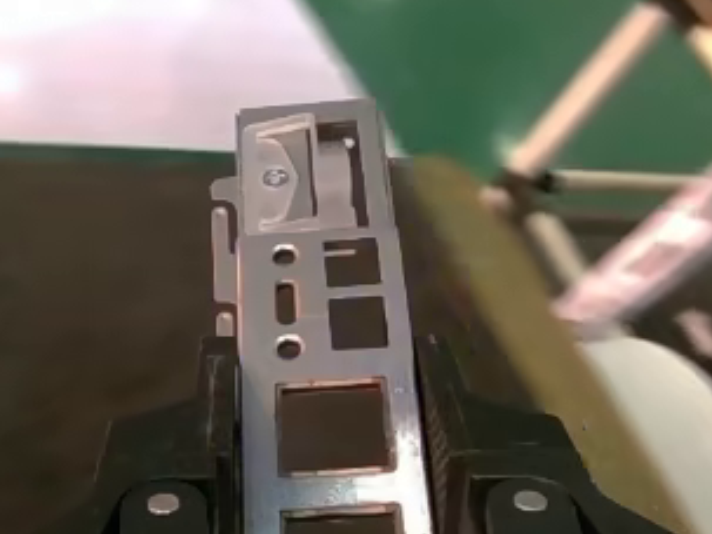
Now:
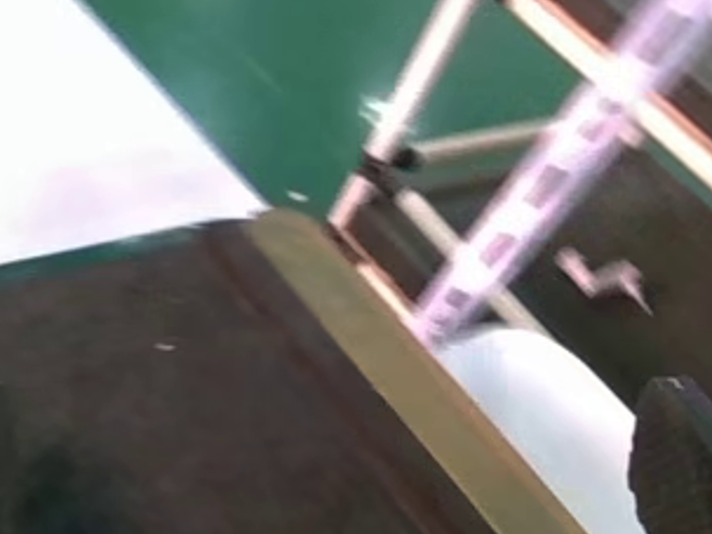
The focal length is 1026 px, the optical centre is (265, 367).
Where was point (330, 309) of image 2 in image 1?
[477, 267]
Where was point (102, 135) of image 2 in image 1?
[262, 71]
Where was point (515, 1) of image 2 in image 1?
[700, 36]
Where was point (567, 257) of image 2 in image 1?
[690, 316]
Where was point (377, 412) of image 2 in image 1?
[511, 378]
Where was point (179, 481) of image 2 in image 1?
hidden
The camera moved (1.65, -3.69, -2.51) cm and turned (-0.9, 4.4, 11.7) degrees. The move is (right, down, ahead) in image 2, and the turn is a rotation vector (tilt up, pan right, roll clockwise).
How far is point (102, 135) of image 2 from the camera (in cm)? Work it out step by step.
Same point in image 1: (262, 71)
Lens distortion: small
Without the rotation = (262, 71) rotated by (0.9, -4.4, -11.7) degrees = (121, 67)
Disparity in y = 67 - 135 = -68 px
Pixels from centre = 67 - 367 = -300 px
Depth = (focal length · move down - pixels from centre · move ahead) / disparity = (1026 · (-3.69) - (-300) · (-2.51)) / (-68) = (-3785.94 - 753) / (-68) = -4538.94 / (-68) = 66.7 cm
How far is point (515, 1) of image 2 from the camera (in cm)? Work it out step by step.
Same point in image 1: (700, 36)
Lens distortion: small
Without the rotation = (700, 36) rotated by (0.9, -4.4, -11.7) degrees = (537, -45)
Disparity in y = -45 - 1 = -46 px
Pixels from centre = -45 - 367 = -412 px
Depth = (focal length · move down - pixels from centre · move ahead) / disparity = (1026 · (-3.69) - (-412) · (-2.51)) / (-46) = (-3785.94 - 1034.12) / (-46) = -4820.06 / (-46) = 104.8 cm
